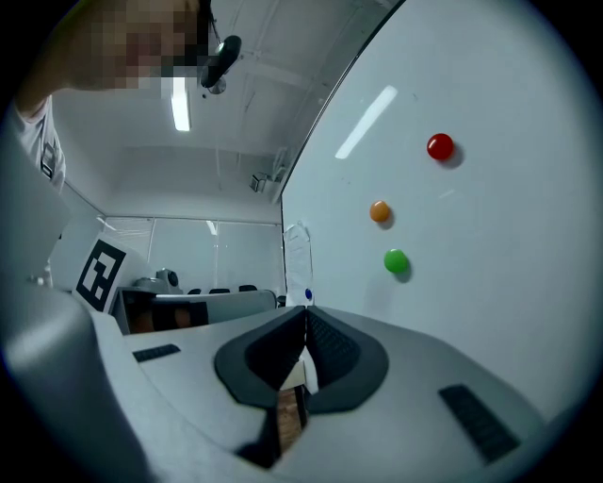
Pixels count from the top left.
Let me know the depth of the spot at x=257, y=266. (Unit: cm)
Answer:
approximately 239.9 centimeters
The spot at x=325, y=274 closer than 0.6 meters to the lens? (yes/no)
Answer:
yes
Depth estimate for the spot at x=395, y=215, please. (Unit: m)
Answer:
approximately 0.160 meters
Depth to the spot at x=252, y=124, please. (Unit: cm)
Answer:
approximately 185.7 centimeters
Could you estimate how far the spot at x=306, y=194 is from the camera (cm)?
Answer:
approximately 41.4 centimeters
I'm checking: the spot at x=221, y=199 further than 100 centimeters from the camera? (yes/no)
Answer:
yes
